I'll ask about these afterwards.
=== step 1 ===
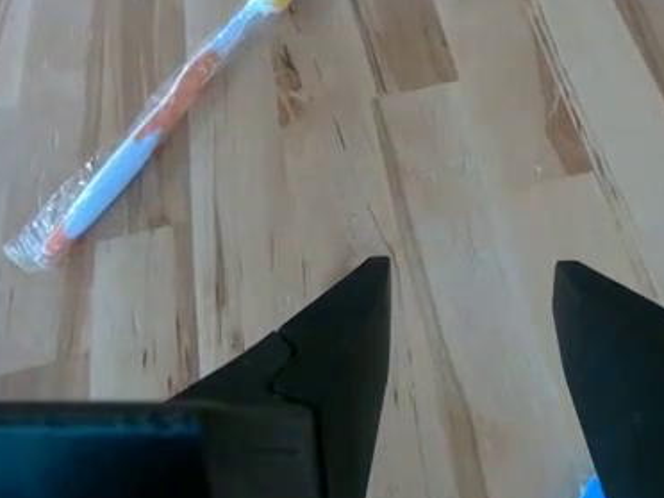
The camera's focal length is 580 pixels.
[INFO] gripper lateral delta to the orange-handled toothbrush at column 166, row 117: 13.1 centimeters left
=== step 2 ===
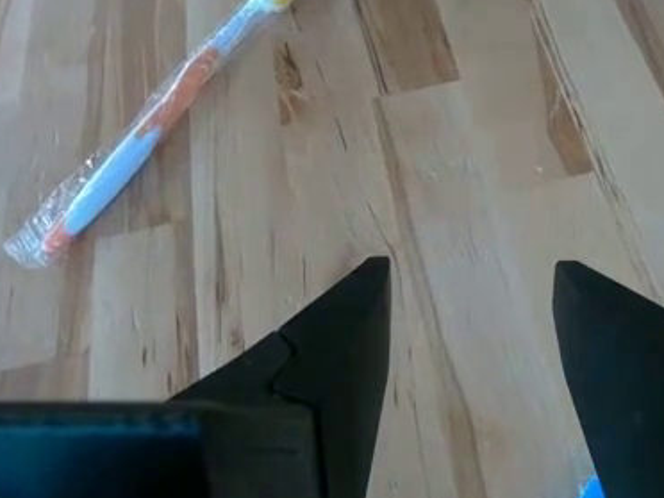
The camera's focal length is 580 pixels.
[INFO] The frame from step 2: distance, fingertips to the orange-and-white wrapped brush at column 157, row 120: 21.6 centimeters
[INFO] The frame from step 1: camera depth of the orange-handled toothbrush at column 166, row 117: 27.4 centimeters
